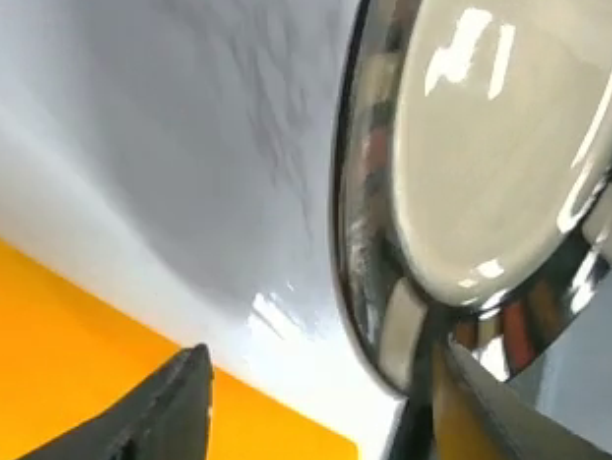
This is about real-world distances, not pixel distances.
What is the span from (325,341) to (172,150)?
109mm

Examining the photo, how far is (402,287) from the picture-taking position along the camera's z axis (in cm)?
22.9

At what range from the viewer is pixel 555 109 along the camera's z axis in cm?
27.5

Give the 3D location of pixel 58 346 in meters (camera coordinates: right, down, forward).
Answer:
(-0.070, 0.033, 0.219)

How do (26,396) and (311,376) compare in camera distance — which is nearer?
(26,396)

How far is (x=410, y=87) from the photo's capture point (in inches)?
8.08

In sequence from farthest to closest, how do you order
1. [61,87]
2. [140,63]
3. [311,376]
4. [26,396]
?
[311,376], [140,63], [61,87], [26,396]

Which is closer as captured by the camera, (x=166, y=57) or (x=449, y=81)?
(x=449, y=81)

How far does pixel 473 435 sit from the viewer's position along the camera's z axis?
0.328ft

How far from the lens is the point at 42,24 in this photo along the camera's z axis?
24.1cm

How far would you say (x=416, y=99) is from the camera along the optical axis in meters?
0.21

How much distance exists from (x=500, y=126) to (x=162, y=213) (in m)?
0.12

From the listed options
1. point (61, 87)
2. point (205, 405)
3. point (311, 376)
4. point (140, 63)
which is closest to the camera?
point (205, 405)

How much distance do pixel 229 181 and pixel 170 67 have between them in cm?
4.7

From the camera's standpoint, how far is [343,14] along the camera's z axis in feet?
1.19

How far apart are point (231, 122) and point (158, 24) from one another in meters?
0.05

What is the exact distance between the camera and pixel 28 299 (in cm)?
21.1

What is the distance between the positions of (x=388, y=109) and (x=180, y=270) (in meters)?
0.11

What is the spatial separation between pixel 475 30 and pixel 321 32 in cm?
13.9

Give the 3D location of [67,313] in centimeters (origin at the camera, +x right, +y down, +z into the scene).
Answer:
(-6.8, 2.4, 22.1)

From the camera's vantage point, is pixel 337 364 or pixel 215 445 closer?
pixel 215 445

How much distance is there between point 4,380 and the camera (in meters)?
0.21

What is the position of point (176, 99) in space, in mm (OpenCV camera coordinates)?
(-46, -47, 280)
